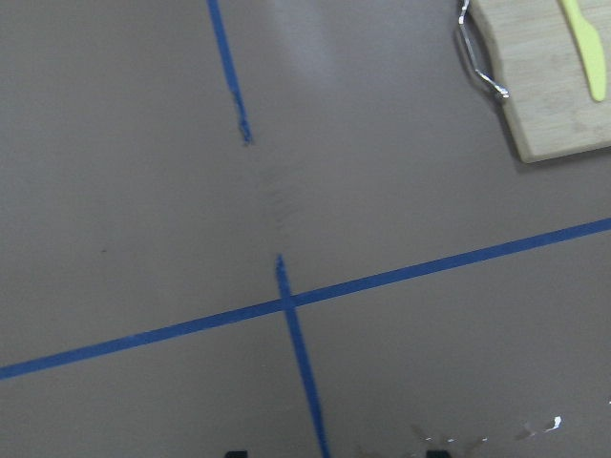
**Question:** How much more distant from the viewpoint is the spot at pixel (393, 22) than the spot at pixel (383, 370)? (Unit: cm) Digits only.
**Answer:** 6.0

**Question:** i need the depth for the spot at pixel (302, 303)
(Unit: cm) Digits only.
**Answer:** 37.8

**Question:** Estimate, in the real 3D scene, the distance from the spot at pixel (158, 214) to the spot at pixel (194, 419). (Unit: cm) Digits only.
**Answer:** 17.6

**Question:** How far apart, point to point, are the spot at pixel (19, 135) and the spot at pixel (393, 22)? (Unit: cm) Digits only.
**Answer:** 36.7

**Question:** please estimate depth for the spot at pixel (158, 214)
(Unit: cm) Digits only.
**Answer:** 39.4

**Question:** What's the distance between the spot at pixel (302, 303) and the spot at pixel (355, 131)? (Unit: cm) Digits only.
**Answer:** 16.5

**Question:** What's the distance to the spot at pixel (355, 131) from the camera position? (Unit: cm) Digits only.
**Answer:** 40.9

